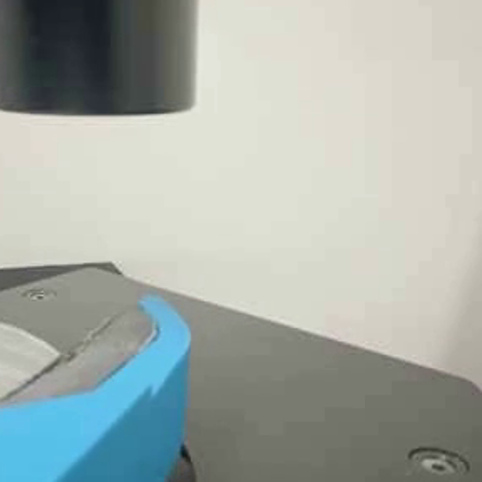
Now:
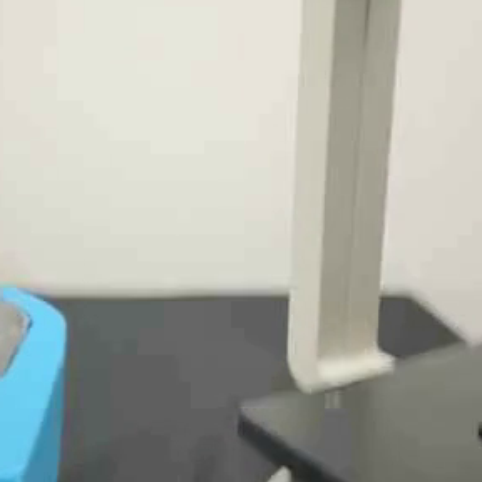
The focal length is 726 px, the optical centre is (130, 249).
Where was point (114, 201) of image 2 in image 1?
out of view
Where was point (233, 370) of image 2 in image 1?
out of view
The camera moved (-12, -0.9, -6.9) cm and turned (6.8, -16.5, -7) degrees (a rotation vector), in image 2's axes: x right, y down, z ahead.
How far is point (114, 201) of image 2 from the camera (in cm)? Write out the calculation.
Match in image 1: out of view, so can't triangulate
Depth ≈ 79.2 cm
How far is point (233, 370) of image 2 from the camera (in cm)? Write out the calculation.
Match in image 1: out of view, so can't triangulate
Depth ≈ 57.5 cm
